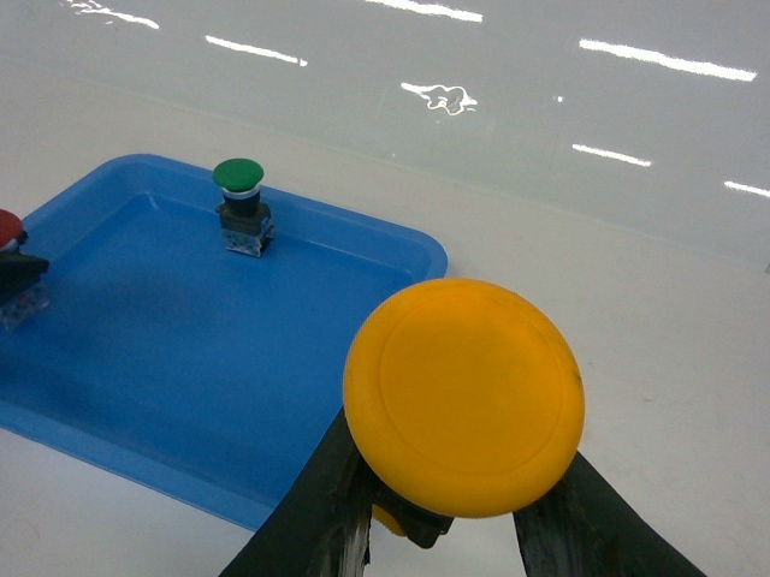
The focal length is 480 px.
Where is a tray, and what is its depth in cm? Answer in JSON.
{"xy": [181, 363], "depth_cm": 33.6}
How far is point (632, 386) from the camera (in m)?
0.37
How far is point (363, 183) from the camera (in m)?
0.51
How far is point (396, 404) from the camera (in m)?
0.07
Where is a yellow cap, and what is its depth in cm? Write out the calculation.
Location: (463, 396)
Edges: (344, 397), (582, 397)
Apparent size = 582 − 344 = 238 px
True size ≈ 3.6 cm
Depth = focal length × true size / apparent size = 480 × 3.6 / 238 = 7.3 cm
